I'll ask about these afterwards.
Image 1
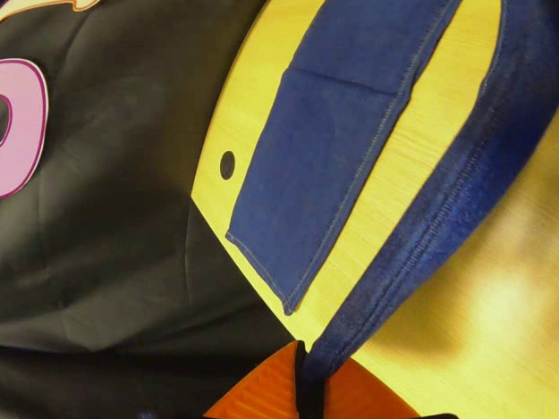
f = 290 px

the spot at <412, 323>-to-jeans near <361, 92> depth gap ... 1.6 inches
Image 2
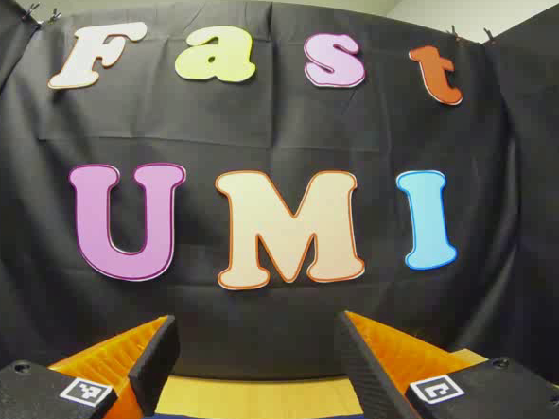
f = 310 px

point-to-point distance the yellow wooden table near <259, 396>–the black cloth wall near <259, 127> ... 28.8 inches
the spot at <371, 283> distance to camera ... 27.2 inches
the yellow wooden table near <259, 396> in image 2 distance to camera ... 23.8 inches
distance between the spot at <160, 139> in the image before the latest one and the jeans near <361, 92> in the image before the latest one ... 15.9 inches
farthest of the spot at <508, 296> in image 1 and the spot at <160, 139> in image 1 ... the spot at <160, 139> in image 1
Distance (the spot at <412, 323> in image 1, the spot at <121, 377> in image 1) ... 25.8 inches
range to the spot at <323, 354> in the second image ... 26.7 inches
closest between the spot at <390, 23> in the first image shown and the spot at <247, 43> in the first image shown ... the spot at <390, 23> in the first image shown
